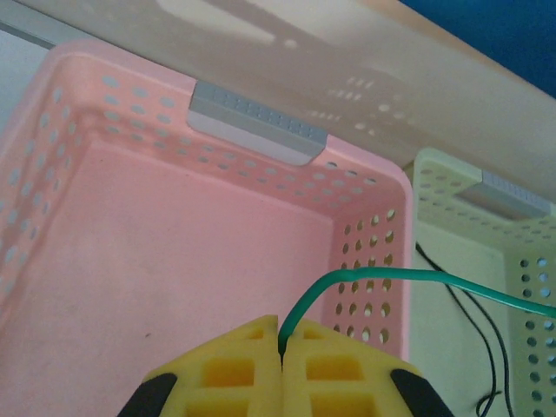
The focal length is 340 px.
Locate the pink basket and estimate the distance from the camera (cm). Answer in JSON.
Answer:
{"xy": [88, 114], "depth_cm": 19.2}

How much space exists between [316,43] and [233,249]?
0.156m

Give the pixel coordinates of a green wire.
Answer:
[391, 276]

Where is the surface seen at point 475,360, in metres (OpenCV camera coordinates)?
(0.177, 0.137, 0.303)

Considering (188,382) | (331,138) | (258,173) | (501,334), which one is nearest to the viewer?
(188,382)

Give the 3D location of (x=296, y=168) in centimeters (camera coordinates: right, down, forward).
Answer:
(1.2, -2.5, 22.2)

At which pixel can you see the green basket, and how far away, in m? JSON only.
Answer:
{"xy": [521, 226], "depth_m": 0.296}

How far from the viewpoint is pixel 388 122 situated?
298mm

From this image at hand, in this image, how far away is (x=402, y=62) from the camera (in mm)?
238

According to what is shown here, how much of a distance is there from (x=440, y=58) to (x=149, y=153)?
20.7cm

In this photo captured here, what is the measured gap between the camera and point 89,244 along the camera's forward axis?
207 mm

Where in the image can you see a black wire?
[486, 340]

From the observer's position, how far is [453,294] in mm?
312

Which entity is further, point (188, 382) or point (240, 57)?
point (240, 57)

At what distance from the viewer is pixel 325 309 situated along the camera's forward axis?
0.828 ft

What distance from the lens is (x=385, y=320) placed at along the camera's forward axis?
0.652ft

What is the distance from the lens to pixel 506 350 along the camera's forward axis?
320mm

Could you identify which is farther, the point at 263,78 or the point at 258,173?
the point at 263,78

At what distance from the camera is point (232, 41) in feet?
0.823

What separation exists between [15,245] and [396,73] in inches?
10.14

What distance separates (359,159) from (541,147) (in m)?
0.195
